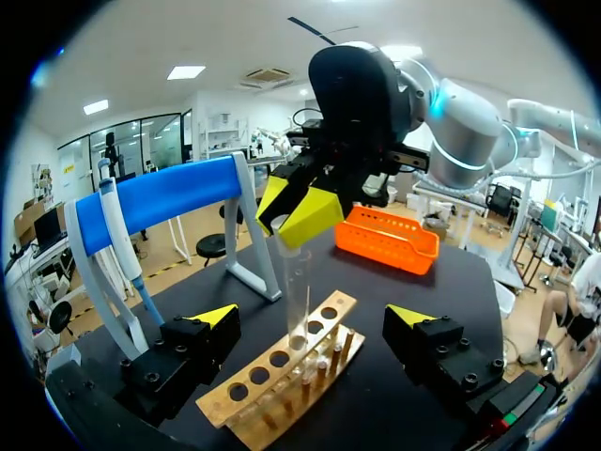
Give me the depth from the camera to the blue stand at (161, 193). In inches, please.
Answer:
~8.1 inches
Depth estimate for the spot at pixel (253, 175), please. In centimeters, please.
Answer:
~295.6 centimeters
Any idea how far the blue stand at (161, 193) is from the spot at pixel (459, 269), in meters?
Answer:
~0.693 meters
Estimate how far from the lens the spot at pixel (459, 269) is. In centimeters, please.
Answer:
~45.2 centimeters
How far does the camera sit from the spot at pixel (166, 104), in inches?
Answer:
~135.4 inches
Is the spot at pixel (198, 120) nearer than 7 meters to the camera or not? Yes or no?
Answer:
Yes
